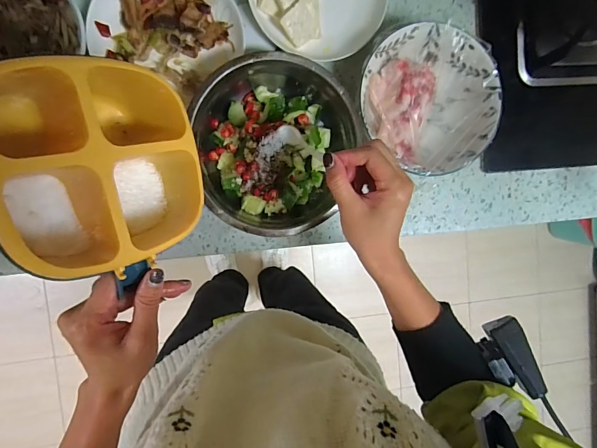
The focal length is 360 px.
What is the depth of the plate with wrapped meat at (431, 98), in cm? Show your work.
Edges: (431, 21), (431, 176)
Physical size ≈ 19.9 cm
Apparent size = 176 − 21 = 155 px
Depth = focal length × physical size ÷ apparent size = 360 × 19.9 ÷ 155 = 46.2 cm
